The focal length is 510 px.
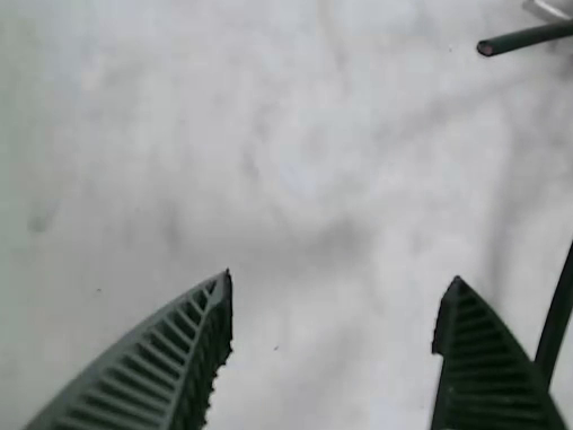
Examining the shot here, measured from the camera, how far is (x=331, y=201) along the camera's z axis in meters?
0.137

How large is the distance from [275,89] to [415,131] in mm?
38

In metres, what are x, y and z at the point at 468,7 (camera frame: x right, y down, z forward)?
(0.046, -0.052, 0.131)

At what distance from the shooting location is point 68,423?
79 millimetres

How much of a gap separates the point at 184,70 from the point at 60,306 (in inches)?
2.96

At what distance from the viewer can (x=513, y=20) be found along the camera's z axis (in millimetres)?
131

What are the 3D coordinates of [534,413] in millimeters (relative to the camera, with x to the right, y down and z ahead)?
(39, 31, 86)

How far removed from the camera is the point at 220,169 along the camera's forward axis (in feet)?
0.453

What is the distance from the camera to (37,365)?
0.476ft

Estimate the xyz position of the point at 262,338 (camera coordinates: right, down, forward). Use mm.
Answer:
(-7, 33, 141)

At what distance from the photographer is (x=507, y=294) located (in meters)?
0.138

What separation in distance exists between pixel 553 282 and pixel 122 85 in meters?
0.125

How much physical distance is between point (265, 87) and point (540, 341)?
9.6 centimetres

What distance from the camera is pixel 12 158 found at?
14.1cm

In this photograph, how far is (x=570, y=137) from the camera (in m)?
0.134

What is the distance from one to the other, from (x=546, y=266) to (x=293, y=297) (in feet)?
0.213

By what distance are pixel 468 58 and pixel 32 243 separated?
0.128m

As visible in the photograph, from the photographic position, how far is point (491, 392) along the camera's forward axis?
90 mm
